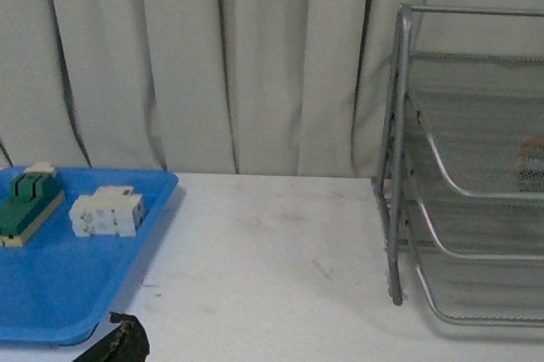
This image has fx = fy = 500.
Q: Is the white blocky component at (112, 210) less than 20 cm wide from edge to edge? Write 1 for yes and 0 for no.
A: 1
Q: Should the white blocky component go left or right if it is to be horizontally centred in this photo?
A: right
